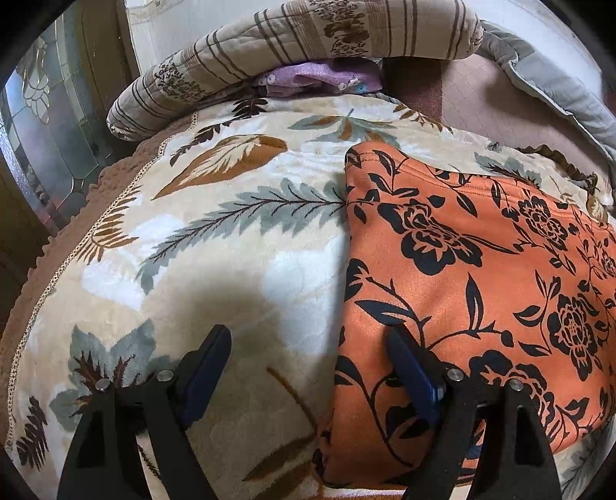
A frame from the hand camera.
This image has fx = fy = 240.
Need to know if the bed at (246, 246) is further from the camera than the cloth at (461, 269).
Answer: yes
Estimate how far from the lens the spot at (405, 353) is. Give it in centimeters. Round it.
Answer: 8 cm
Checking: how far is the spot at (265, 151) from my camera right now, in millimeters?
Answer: 254 mm
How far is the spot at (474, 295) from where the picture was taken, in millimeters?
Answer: 108 mm
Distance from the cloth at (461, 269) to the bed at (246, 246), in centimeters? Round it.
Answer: 15 cm
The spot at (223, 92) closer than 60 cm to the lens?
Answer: yes
